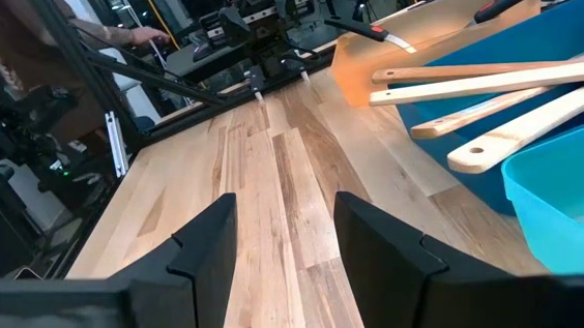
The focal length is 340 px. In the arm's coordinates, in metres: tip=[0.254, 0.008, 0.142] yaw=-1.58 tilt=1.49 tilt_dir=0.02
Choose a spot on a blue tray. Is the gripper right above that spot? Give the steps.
Blue tray: pixel (546, 38)
Where the gripper would land: below the image
Offset right in the image ≈ 0.283 m
Offset up in the image ≈ 0.294 m
Image right, in the arm's axes = (cos(yaw), sin(yaw)) = (cos(-1.58), sin(-1.58)) = (-0.009, -1.000)
Image up, in the arm's axes = (-sin(yaw), cos(yaw)) = (1.000, -0.009)
Move = offset right × image right + offset up × image up = 0.283 × (-0.009, -1.000) + 0.294 × (1.000, -0.009) = (0.291, -0.286) m
New position = tip + move = (0.254, 0.008) + (0.291, -0.286) = (0.545, -0.278) m
Length of the move = √(0.291² + (-0.286)²) = 0.408 m
Lined up (within 0.02 m)? 0.408 ≥ 0.02, so no
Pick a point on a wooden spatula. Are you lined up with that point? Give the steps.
Wooden spatula: pixel (484, 152)
Where the gripper would land: below the image
Offset right in the image ≈ 0.105 m
Offset up in the image ≈ 0.095 m
Image right, in the arm's axes = (cos(yaw), sin(yaw)) = (cos(-1.58), sin(-1.58)) = (-0.009, -1.000)
Image up, in the arm's axes = (-sin(yaw), cos(yaw)) = (1.000, -0.009)
Move = offset right × image right + offset up × image up = 0.105 × (-0.009, -1.000) + 0.095 × (1.000, -0.009) = (0.094, -0.106) m
New position = tip + move = (0.254, 0.008) + (0.094, -0.106) = (0.348, -0.098) m
Length of the move = √(0.094² + (-0.106)²) = 0.142 m
Lined up (within 0.02 m)? 0.142 ≥ 0.02, so no
